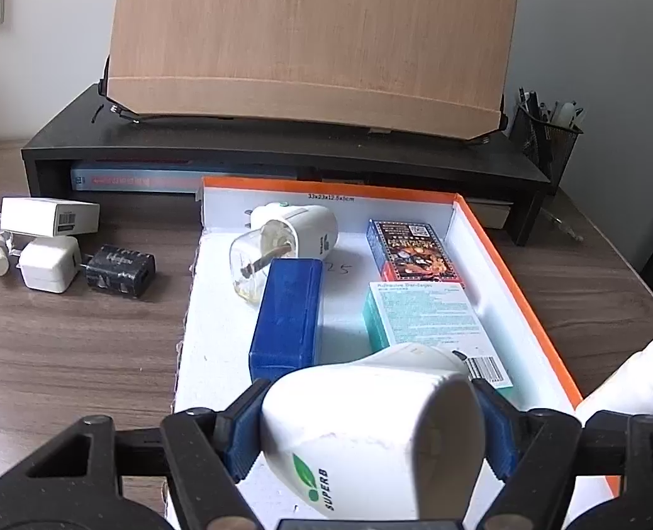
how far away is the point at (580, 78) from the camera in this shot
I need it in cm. 55.5
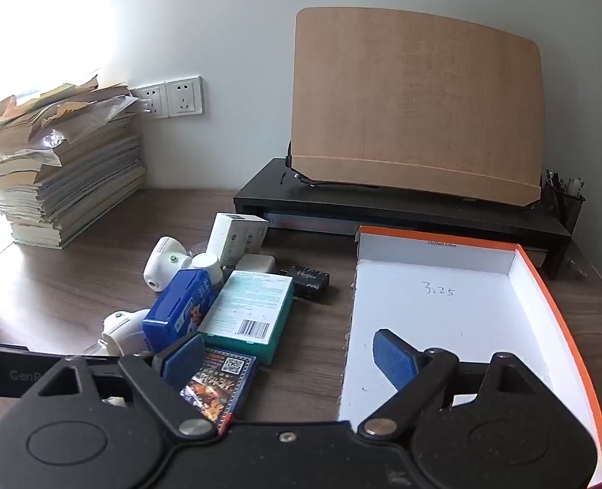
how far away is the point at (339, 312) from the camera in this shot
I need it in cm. 33.1
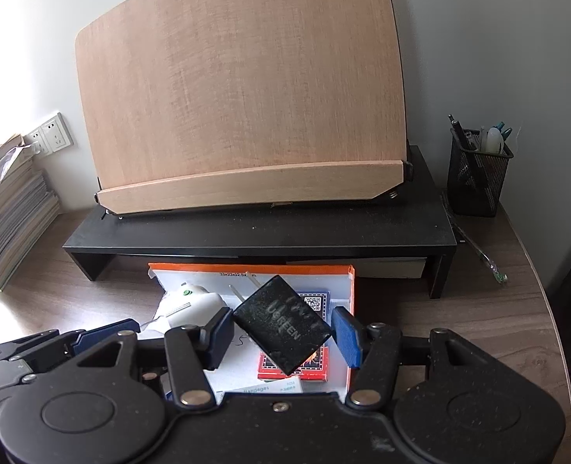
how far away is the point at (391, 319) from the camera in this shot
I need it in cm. 25.7
